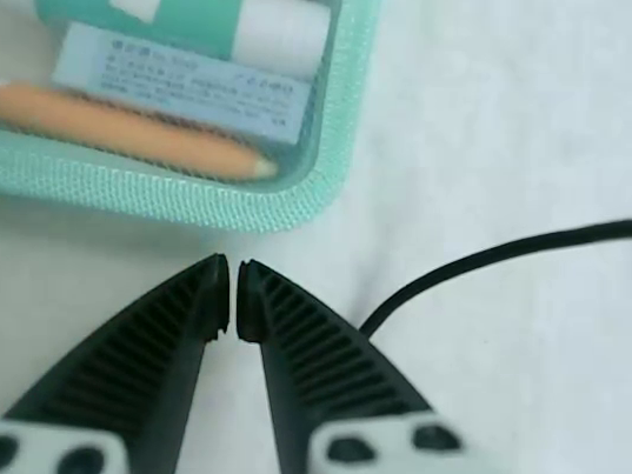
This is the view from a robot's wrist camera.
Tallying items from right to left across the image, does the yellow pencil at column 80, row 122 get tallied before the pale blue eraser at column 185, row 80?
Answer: no
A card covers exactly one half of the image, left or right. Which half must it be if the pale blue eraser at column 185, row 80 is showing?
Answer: right
